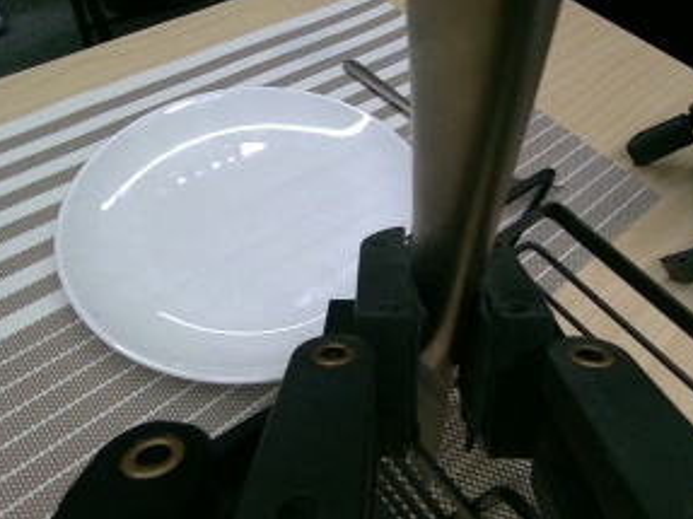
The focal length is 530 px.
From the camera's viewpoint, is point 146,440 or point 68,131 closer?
point 146,440

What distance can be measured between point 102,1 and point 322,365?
0.997 meters

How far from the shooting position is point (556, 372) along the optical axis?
0.068m

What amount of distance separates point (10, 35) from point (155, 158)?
1.487 meters

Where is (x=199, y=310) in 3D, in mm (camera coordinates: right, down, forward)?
(-73, 25, 269)

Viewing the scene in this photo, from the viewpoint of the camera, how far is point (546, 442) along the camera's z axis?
0.076 m

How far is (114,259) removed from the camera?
0.919 ft

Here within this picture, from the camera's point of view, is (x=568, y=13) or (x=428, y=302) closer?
(x=428, y=302)

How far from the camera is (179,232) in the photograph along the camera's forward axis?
0.966 ft

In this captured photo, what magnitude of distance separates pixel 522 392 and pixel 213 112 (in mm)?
301

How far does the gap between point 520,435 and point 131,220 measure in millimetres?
263

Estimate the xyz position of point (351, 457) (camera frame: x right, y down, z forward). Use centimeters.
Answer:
(0.1, 2.1, 5.6)

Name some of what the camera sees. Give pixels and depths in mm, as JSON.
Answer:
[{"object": "flat steel utensil", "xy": [474, 105], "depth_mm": 54}]

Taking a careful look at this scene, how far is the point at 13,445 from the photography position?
236mm

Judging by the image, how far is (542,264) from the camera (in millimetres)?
296

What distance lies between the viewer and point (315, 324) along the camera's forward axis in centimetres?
26.4

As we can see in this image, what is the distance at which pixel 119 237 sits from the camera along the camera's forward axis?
28.8 centimetres
